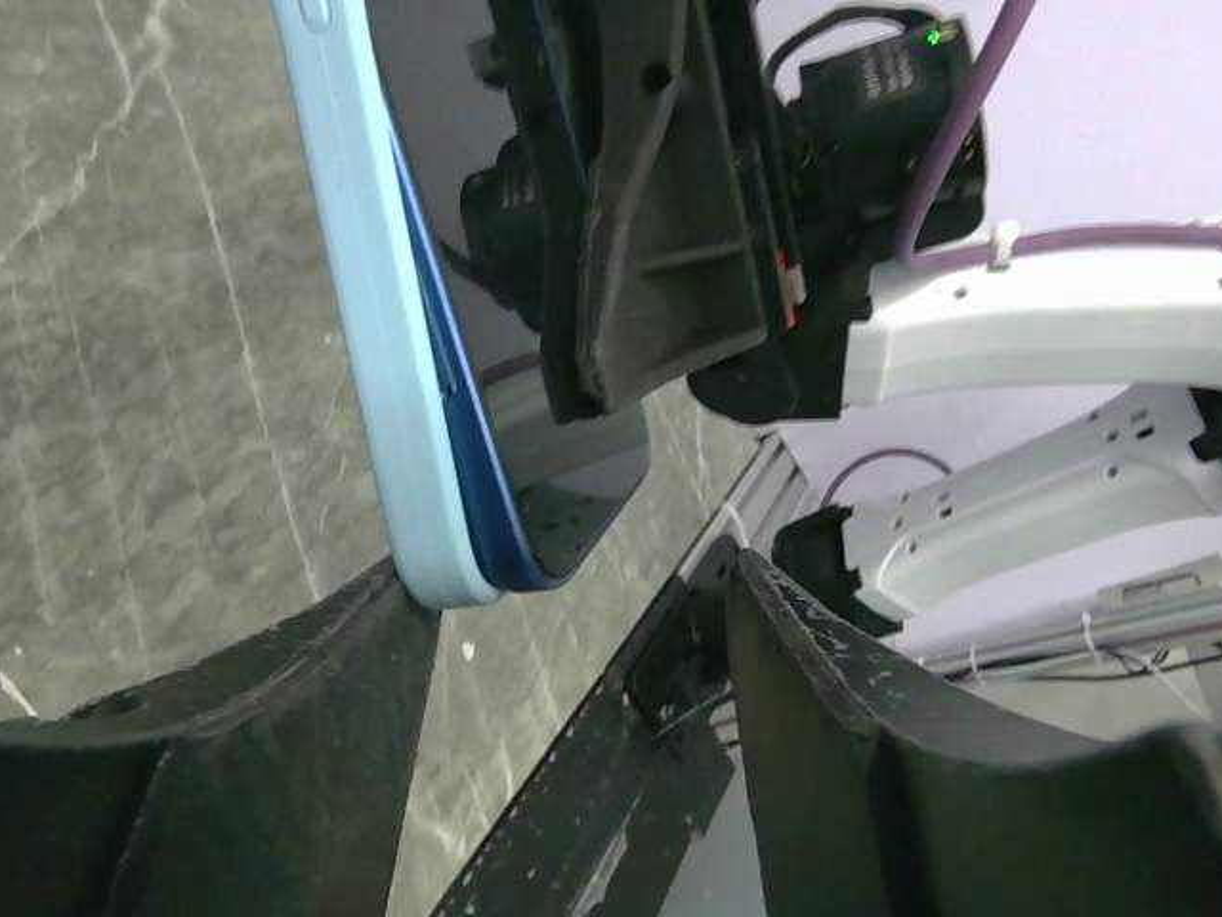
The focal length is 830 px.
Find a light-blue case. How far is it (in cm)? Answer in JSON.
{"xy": [342, 109], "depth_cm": 10.7}
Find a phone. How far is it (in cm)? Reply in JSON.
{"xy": [550, 476], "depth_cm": 13.5}
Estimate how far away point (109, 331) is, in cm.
35.0
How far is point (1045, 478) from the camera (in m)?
0.42
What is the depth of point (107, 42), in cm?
40.0
